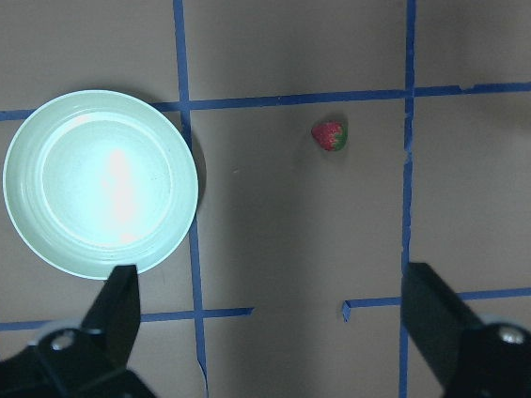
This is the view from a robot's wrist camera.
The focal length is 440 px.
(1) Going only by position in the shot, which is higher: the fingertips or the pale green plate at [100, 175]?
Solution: the pale green plate at [100, 175]
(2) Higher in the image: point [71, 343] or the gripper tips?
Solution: the gripper tips
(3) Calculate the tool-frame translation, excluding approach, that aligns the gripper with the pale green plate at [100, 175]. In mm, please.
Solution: left by 163 / down by 29
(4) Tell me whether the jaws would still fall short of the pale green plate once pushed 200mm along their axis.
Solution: yes
